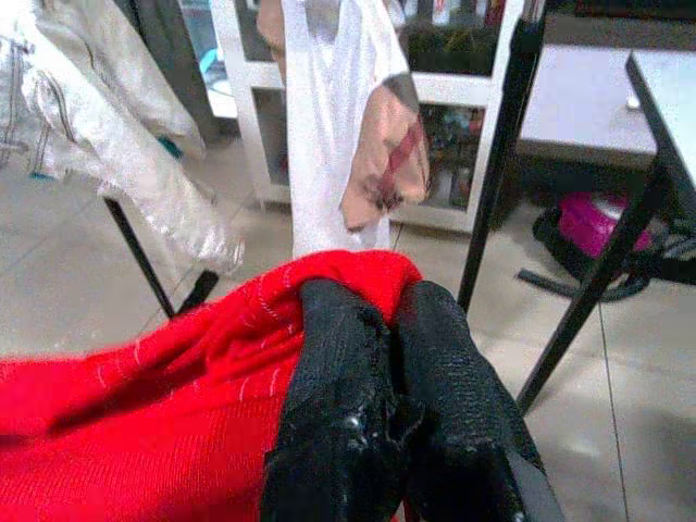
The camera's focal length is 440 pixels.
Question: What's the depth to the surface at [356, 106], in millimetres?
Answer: 448

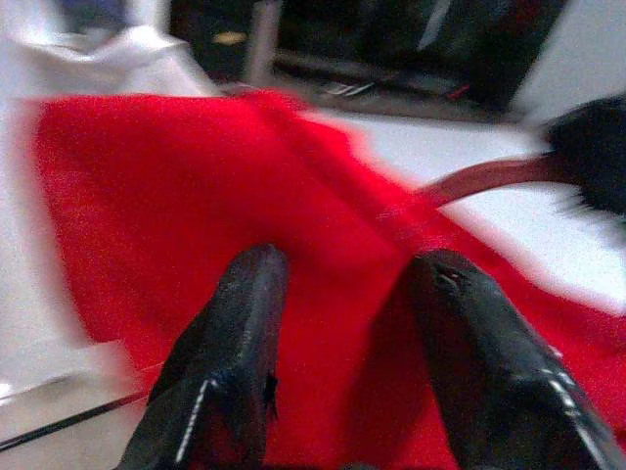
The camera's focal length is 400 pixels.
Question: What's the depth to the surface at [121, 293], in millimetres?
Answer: 110

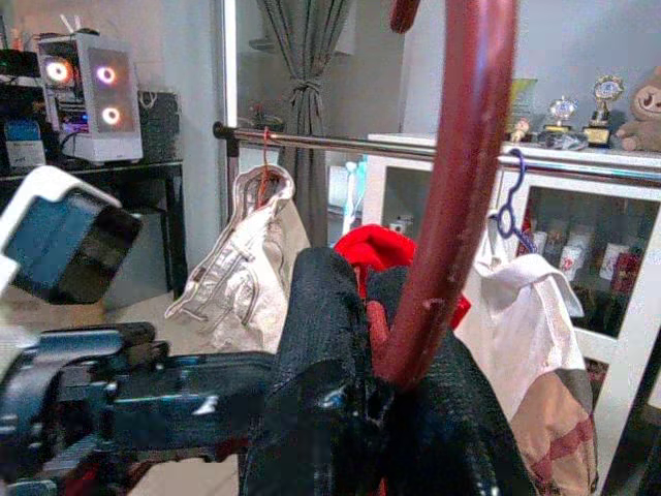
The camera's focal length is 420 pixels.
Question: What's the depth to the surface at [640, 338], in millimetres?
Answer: 810

